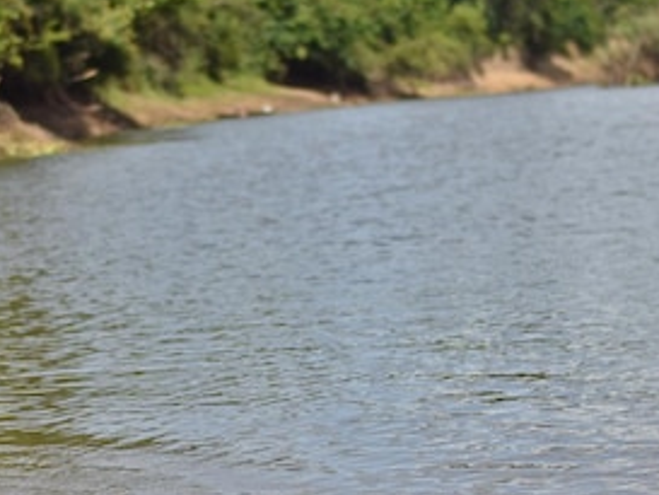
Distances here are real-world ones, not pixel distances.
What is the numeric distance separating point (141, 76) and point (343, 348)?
64.4m

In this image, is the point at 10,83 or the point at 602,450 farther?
the point at 10,83

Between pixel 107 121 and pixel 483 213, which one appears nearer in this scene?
pixel 483 213

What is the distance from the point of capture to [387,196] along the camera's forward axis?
2588 cm

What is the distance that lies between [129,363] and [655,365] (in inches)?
132

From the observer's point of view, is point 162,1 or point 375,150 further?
point 162,1

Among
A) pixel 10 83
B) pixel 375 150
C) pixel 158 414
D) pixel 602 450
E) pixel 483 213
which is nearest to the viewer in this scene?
pixel 602 450

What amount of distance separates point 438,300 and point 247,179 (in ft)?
57.1

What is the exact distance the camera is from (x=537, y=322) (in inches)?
505

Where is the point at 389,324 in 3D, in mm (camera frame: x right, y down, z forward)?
(424, 545, 13067)

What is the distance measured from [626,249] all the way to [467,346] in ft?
18.8

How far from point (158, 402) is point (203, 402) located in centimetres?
27

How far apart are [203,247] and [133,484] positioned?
11385 mm

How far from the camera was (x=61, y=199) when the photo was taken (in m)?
28.1

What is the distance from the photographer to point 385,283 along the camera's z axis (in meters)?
15.6

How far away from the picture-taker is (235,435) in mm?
9296

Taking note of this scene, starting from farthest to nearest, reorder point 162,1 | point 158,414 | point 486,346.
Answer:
point 162,1 → point 486,346 → point 158,414

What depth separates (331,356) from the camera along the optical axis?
1177cm

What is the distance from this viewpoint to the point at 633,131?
42.6 metres

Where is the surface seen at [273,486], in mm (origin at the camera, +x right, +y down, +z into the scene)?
(-242, 1042, 8033)

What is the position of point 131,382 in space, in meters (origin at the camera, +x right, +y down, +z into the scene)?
(-1.20, 0.82, 11.15)

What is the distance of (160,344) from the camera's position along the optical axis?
1265cm

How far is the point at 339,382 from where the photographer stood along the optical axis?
35.2ft
